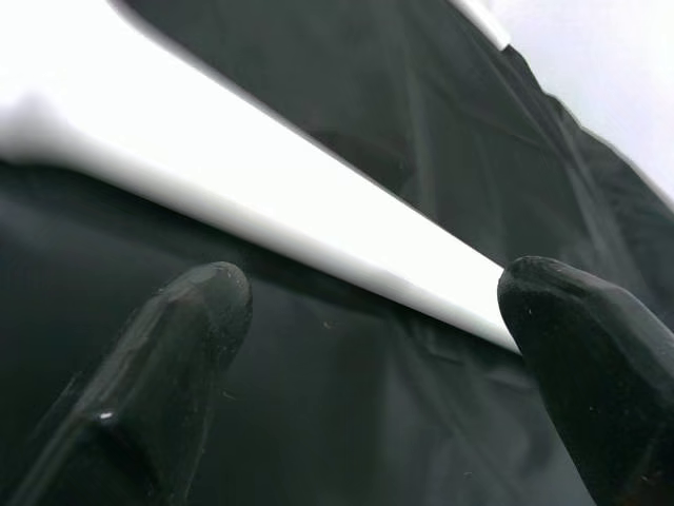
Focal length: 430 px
**Question:** Which is the far one, pixel (x=383, y=371) or the leg at (x=264, y=201)?
A: pixel (x=383, y=371)
B: the leg at (x=264, y=201)
**Answer:** A: pixel (x=383, y=371)

**Question:** Which is the far one, pixel (x=392, y=326) or pixel (x=27, y=134)?
A: pixel (x=27, y=134)
B: pixel (x=392, y=326)
**Answer:** B: pixel (x=392, y=326)

